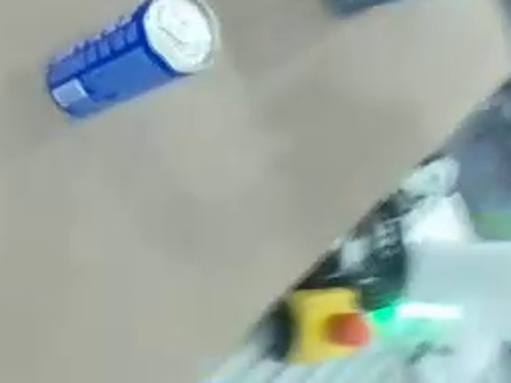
Can I get the width of the blue can?
[A] 9.1 centimetres
[B] 34.7 centimetres
[C] 4.7 centimetres
[D] 17.8 centimetres
Answer:
[C]
If I'm looking through this camera, how far away is the blue can?
[A] 40.3 centimetres
[B] 185.7 centimetres
[C] 67.1 centimetres
[D] 111.6 centimetres
Answer:
[A]
